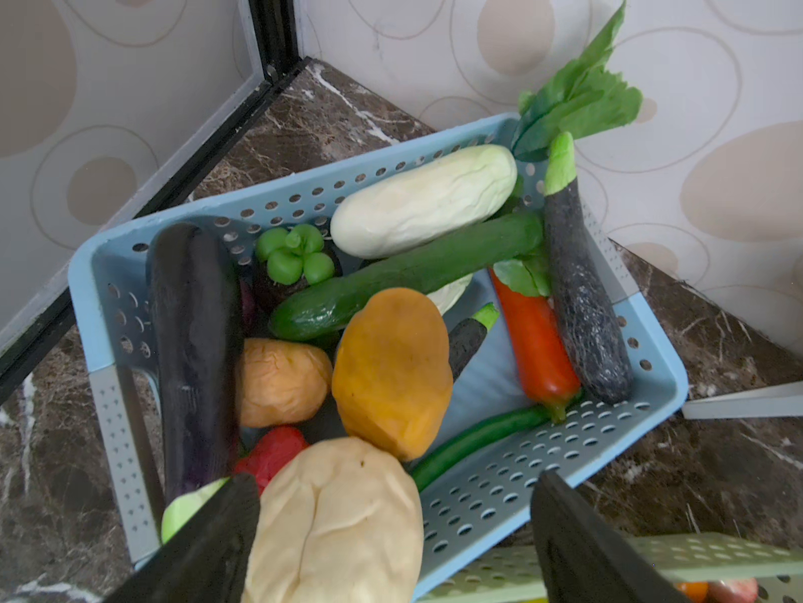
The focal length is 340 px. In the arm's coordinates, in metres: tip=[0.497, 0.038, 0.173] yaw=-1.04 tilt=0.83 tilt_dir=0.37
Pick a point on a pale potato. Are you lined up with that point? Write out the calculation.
Pale potato: pixel (337, 521)
Spot straight below the gripper: (372, 480)
Gap right in the image: about -0.013 m
Gap up in the image: about -0.012 m
Image right, in the arm's axes = (cos(yaw), sin(yaw)) = (cos(-1.04), sin(-1.04)) = (0.506, -0.862)
Image up, in the arm's axes = (-sin(yaw), cos(yaw)) = (0.862, 0.506)
Move = gap right * image right + gap up * image up = -0.013 * (0.506, -0.862) + (-0.012) * (0.862, 0.506) = (-0.017, 0.005) m
New position = tip + move = (0.497, 0.038) + (-0.017, 0.005) = (0.480, 0.043) m
Length of the move = sqrt((-0.017)^2 + 0.005^2) = 0.018 m
Lined up (within 0.02 m)? 0.018 < 0.02, so yes
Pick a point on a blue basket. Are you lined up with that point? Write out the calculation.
Blue basket: pixel (488, 496)
Spot straight below the gripper: (372, 480)
Gap right in the image: about 0.074 m
Gap up in the image: about -0.016 m
Image right, in the arm's axes = (cos(yaw), sin(yaw)) = (cos(-1.04), sin(-1.04)) = (0.506, -0.862)
Image up, in the arm's axes = (-sin(yaw), cos(yaw)) = (0.862, 0.506)
Move = gap right * image right + gap up * image up = 0.074 * (0.506, -0.862) + (-0.016) * (0.862, 0.506) = (0.024, -0.072) m
New position = tip + move = (0.497, 0.038) + (0.024, -0.072) = (0.521, -0.034) m
Length of the move = sqrt(0.024^2 + (-0.072)^2) = 0.076 m
Lined up (within 0.02 m)? 0.076 >= 0.02, so no
